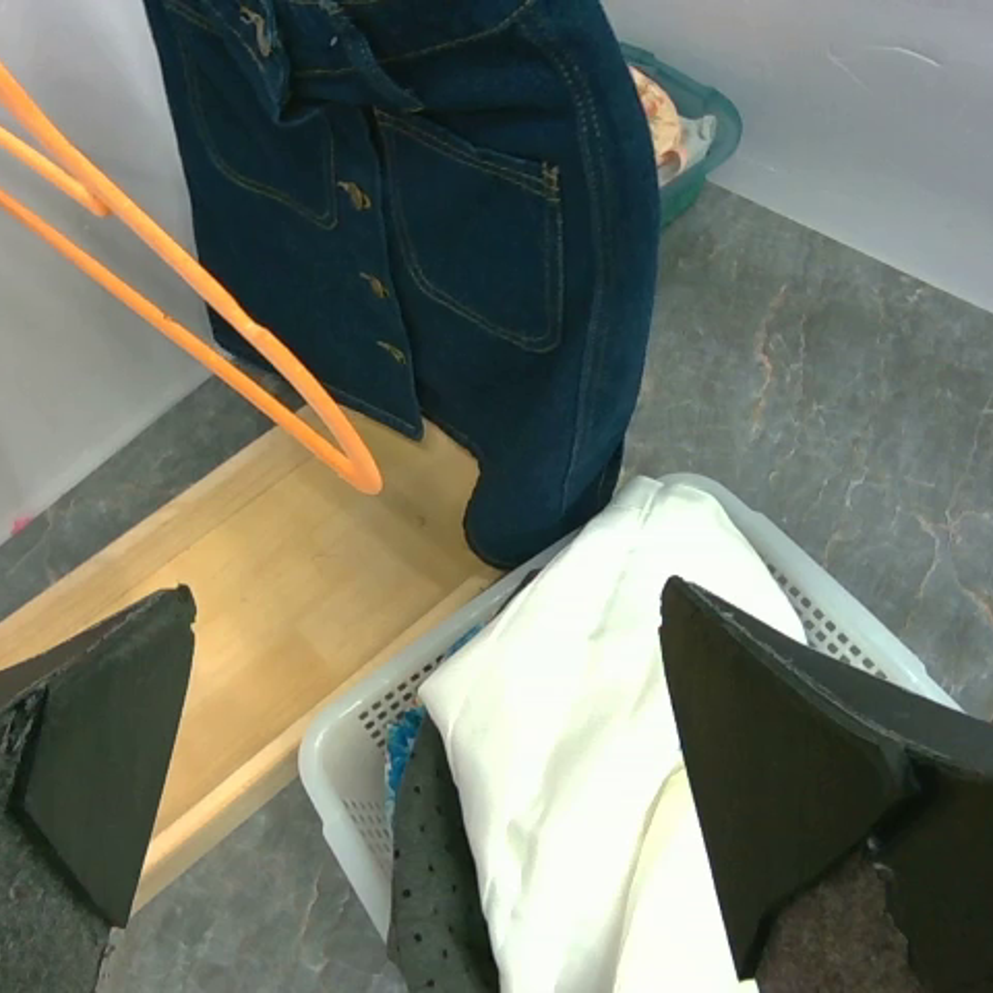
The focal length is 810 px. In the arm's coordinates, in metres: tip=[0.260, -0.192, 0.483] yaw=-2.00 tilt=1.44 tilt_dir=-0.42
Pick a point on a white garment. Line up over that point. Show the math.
White garment: pixel (553, 714)
Going straight down, the gripper lands at: (507, 863)
Offset right in the image ≈ 0.030 m
Offset up in the image ≈ 0.072 m
Image right, in the arm's axes = (cos(yaw), sin(yaw)) = (cos(-2.00), sin(-2.00)) = (-0.416, -0.909)
Image up, in the arm's axes = (-sin(yaw), cos(yaw)) = (0.909, -0.416)
Move = offset right × image right + offset up × image up = 0.030 × (-0.416, -0.909) + 0.072 × (0.909, -0.416) = (0.053, -0.057) m
New position = tip + move = (0.260, -0.192) + (0.053, -0.057) = (0.313, -0.249) m
Distance to move = √(0.053² + (-0.057)²) = 0.078 m
Lined up before moving (within 0.02 m)? 0.078 ≥ 0.02, so no
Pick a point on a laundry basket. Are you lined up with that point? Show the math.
Laundry basket: pixel (342, 760)
Going straight down, the gripper lands at: (507, 863)
Offset right in the image ≈ -0.105 m
Offset up in the image ≈ 0.073 m
Image right, in the arm's axes = (cos(yaw), sin(yaw)) = (cos(-2.00), sin(-2.00)) = (-0.416, -0.909)
Image up, in the arm's axes = (-sin(yaw), cos(yaw)) = (0.909, -0.416)
Move = offset right × image right + offset up × image up = -0.105 × (-0.416, -0.909) + 0.073 × (0.909, -0.416) = (0.110, 0.065) m
New position = tip + move = (0.260, -0.192) + (0.110, 0.065) = (0.370, -0.127) m
Distance to move = √(0.110² + 0.065²) = 0.128 m
Lined up (within 0.02 m)? 0.128 ≥ 0.02, so no
